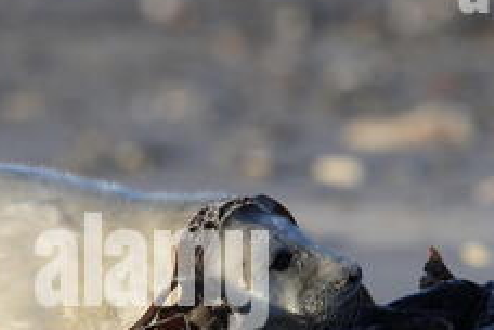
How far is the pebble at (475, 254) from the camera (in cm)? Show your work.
Endpoints: (459, 255), (492, 255)
Real size ≈ 14.9 cm
Size in the image = 492 − 459 = 33 px
Focal length ≈ 1960 px
Distance = focal length × real size / size in the image = 1960 × 14.9 / 33 = 885.0 cm
